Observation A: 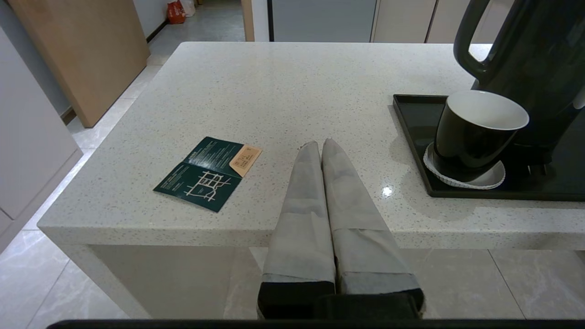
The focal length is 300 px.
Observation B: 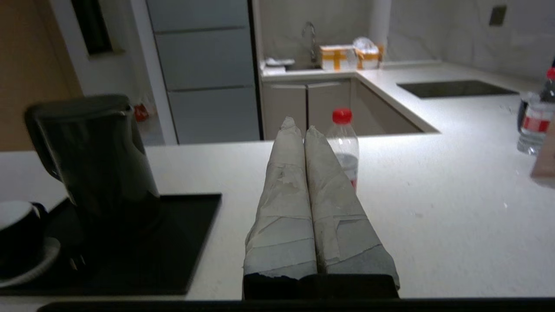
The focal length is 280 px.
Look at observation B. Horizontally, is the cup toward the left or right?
left

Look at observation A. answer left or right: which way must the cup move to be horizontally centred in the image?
left

